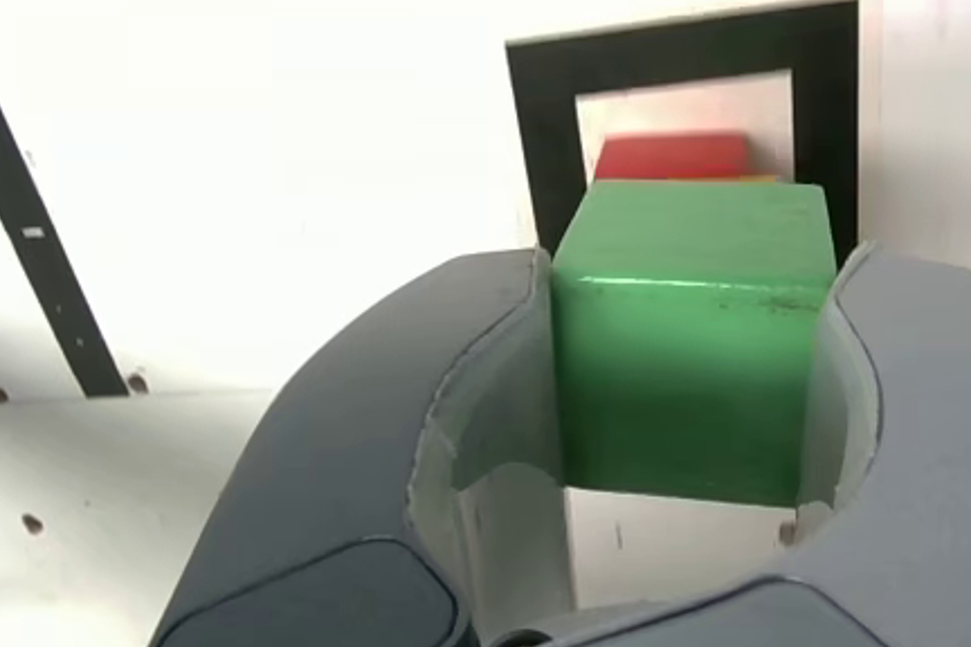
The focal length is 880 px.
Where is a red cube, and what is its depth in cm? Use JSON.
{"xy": [670, 153], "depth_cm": 25.0}
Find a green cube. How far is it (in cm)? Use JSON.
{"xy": [688, 333], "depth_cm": 12.0}
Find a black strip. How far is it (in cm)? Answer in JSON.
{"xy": [7, 180], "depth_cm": 29.7}
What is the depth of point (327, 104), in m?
0.267
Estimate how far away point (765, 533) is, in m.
0.321
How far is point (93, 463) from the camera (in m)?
0.355
